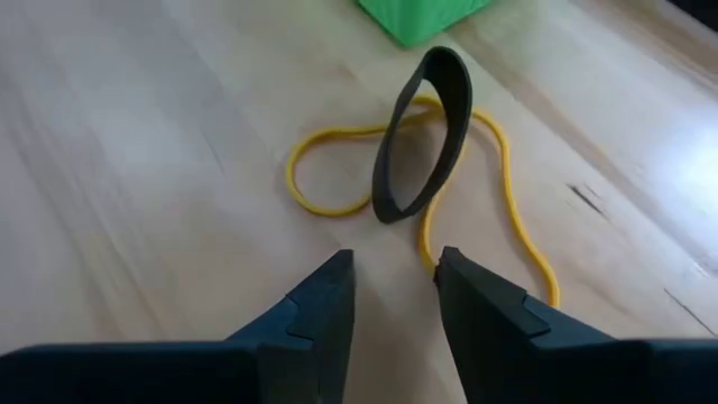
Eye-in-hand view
Input: Measure how far the green basket at pixel (412, 18) is from the gripper's fingertips.
Output: About 87 mm
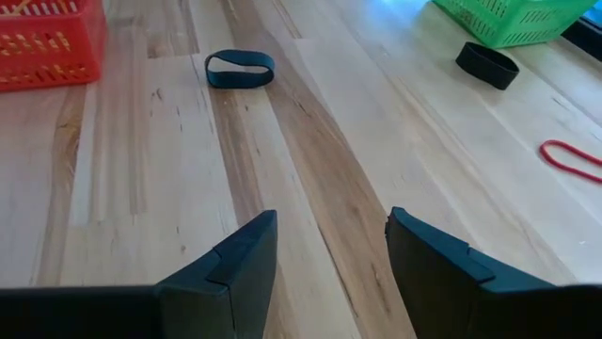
Input: Measure how far the green basket at pixel (509, 23) is from the gripper's fingertips.
Output: About 306 mm
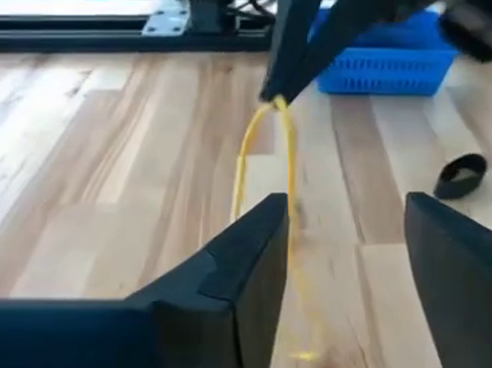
Input: Measure how far the blue basket at pixel (397, 60) is from the gripper's fingertips.
Output: About 343 mm
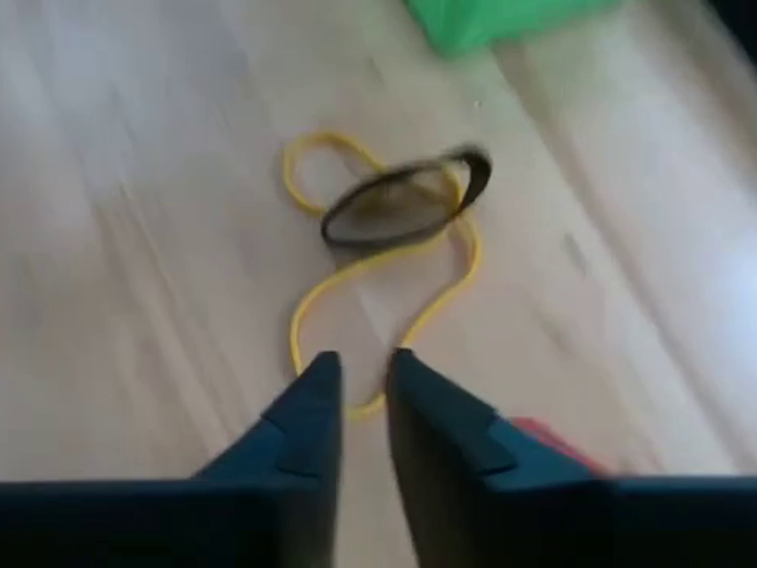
Input: Measure how far the green basket at pixel (502, 22) is from the gripper's fingertips.
Output: About 139 mm
